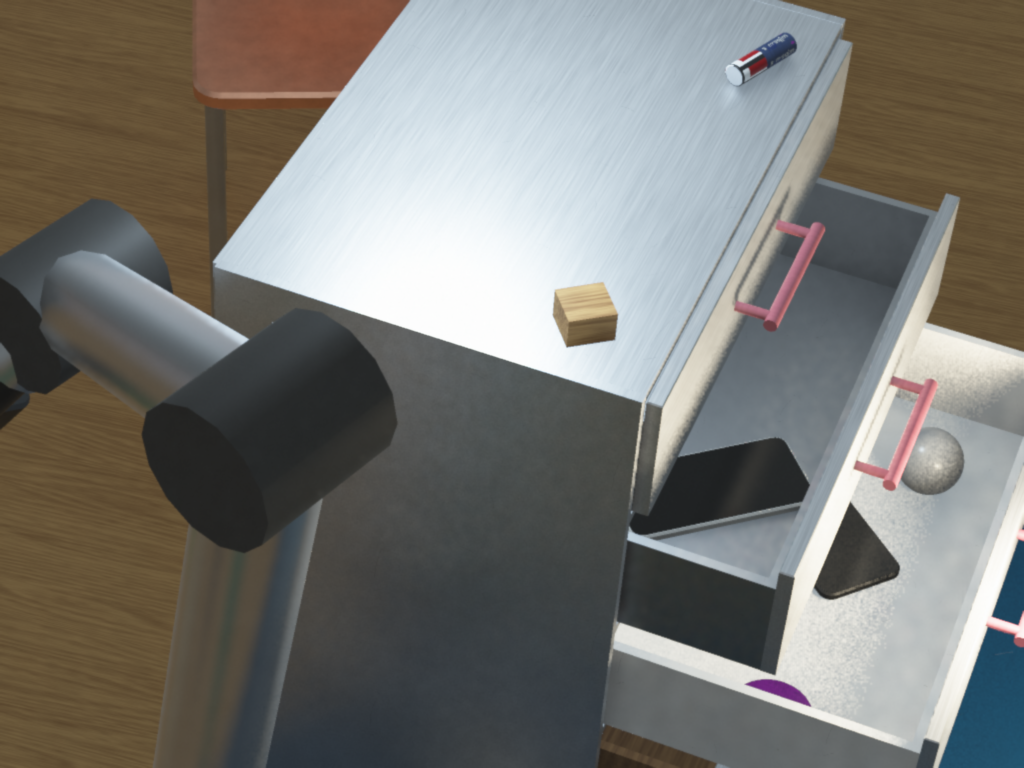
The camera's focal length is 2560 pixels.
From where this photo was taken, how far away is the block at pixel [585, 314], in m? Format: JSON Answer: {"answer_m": 1.75}
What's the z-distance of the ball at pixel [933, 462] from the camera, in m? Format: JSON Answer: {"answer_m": 2.14}
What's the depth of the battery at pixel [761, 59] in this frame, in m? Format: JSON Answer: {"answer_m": 1.98}
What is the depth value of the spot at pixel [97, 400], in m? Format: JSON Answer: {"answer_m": 3.84}
